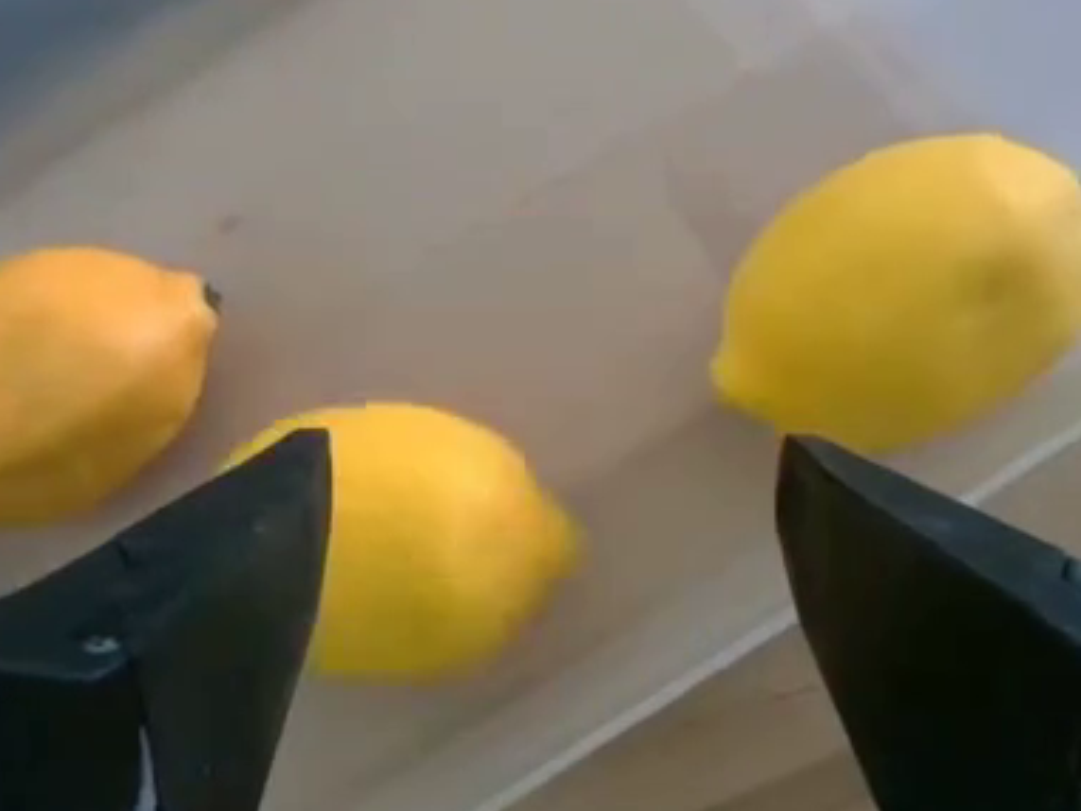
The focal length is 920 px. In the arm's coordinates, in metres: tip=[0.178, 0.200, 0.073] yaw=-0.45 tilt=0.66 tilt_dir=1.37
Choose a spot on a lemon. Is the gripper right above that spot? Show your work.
Lemon: at (920, 276)
Spot straight below the gripper: (592, 535)
Gap right in the image ≈ 0.055 m
Gap up in the image ≈ 0.035 m
Image right, in the arm's axes = (cos(yaw), sin(yaw)) = (cos(-0.45), sin(-0.45)) = (0.900, -0.435)
Image up, in the arm's axes = (-sin(yaw), cos(yaw)) = (0.435, 0.900)
Move = gap right × image right + gap up × image up = 0.055 × (0.900, -0.435) + 0.035 × (0.435, 0.900) = (0.065, 0.008) m
Target = tip + move = (0.178, 0.200) + (0.065, 0.008) = (0.243, 0.208) m
Length of the move = √(0.065² + 0.008²) = 0.065 m
Lined up (within 0.02 m)? 0.065 ≥ 0.02, so no
